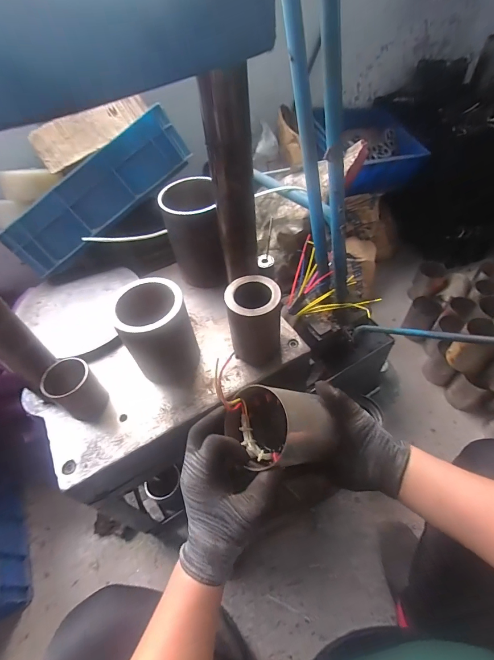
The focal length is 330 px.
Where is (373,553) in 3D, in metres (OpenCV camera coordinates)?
(0.294, 0.519, 0.759)

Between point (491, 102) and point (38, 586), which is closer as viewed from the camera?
point (38, 586)

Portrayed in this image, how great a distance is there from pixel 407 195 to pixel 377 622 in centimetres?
122.9

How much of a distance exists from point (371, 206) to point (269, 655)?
4.146 feet

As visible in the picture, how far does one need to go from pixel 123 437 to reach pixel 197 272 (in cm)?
35.6

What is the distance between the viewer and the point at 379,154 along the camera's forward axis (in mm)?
1128

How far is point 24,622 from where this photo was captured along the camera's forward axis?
0.719 meters

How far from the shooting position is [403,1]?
42.35 inches

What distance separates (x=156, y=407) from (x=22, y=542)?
0.597 metres

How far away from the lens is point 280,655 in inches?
26.23

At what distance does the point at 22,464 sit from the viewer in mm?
851

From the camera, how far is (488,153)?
1.139 m

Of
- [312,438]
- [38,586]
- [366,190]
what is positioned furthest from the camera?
[366,190]

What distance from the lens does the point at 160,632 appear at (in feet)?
1.056

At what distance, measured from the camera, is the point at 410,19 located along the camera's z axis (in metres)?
1.142

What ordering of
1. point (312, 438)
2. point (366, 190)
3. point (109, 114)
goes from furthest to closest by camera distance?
point (366, 190) > point (109, 114) > point (312, 438)

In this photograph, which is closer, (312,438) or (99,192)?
(312,438)

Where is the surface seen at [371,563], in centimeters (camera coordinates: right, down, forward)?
(28.7, 53.5, 75.1)

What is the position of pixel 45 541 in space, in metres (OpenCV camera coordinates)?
(-0.503, 0.525, 0.814)

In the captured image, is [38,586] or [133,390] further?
[38,586]

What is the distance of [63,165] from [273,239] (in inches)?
18.57

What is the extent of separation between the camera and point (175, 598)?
0.337 m

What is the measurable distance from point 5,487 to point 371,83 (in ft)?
5.681
